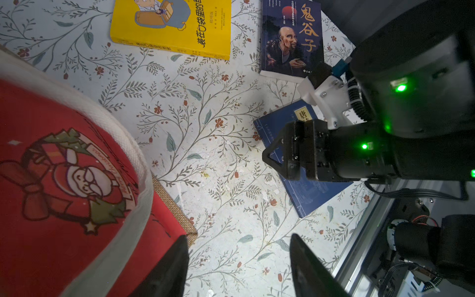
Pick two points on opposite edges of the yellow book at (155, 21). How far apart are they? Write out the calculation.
Actual size ≈ 21.1 cm
Edges: (112, 17), (230, 30)
Size in pixels = √((230 − 112)² + (30 − 17)²) = 119 px
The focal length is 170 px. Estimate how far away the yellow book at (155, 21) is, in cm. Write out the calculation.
Distance = focal length × actual size ÷ size in pixels = 170 × 21.1 ÷ 119 = 30.1 cm
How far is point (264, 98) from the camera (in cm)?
33.8
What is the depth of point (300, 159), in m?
0.19
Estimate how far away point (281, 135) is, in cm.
21.1
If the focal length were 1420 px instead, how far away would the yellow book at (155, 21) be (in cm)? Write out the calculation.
Distance = focal length × actual size ÷ size in pixels = 1420 × 21.1 ÷ 119 = 251.8 cm
